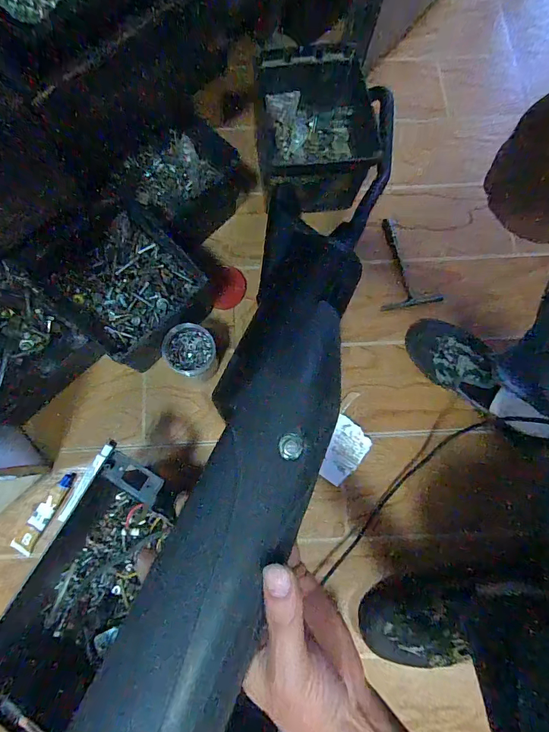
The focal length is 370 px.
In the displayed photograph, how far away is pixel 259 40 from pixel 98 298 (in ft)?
1.507

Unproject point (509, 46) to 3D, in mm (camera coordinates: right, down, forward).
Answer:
(453, -623, 738)

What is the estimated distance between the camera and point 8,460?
51.1 cm

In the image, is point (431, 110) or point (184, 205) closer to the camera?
point (184, 205)

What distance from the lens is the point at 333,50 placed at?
1.879ft

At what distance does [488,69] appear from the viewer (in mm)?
734

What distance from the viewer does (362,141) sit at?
2.077 ft

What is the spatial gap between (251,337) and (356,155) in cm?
37.6

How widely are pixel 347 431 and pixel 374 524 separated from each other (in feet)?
0.457

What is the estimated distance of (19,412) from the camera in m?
0.532

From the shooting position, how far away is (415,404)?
23.94 inches

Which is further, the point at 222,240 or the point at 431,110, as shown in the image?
the point at 431,110

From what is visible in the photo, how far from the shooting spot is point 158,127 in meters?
0.555

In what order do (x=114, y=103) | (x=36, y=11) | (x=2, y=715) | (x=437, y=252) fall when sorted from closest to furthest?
(x=2, y=715), (x=36, y=11), (x=114, y=103), (x=437, y=252)

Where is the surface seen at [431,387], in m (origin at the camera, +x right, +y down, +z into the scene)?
(0.249, 0.032, 0.616)

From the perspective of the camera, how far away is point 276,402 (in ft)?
1.770

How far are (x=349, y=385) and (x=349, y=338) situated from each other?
7.9 centimetres

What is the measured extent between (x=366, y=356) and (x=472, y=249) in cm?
27.4

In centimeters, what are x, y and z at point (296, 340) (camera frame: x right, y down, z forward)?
(3.2, -4.0, 57.2)

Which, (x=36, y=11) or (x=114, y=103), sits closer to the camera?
(x=36, y=11)

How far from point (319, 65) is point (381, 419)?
570 mm

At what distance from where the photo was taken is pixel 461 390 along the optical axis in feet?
1.891

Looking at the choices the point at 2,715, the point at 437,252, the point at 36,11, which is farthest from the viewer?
the point at 437,252
